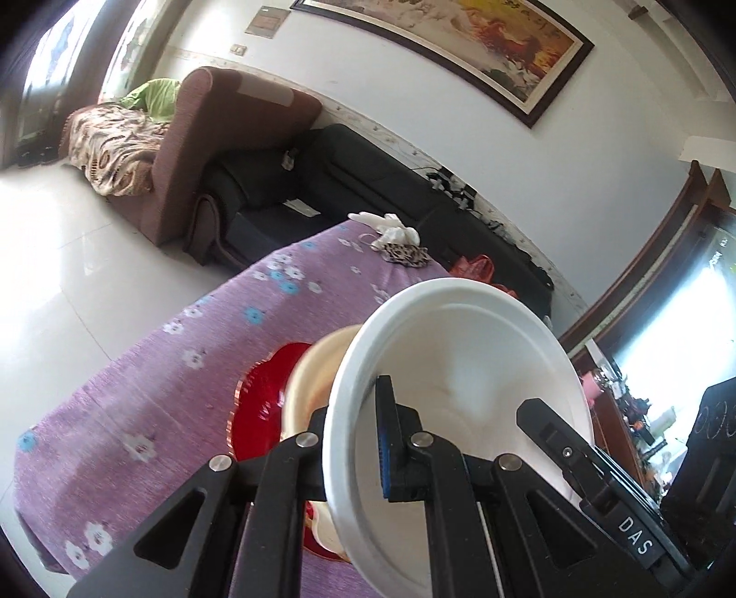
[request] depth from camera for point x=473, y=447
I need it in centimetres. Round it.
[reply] approx. 14 cm
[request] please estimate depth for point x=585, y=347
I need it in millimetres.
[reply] approx. 1331 mm
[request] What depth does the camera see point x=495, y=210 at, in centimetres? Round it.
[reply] approx. 158 cm
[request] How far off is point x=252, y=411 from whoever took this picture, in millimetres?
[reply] approx. 184 mm
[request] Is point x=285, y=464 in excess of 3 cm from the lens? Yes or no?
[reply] yes
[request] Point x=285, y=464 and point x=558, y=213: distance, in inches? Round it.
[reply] approx. 79 in
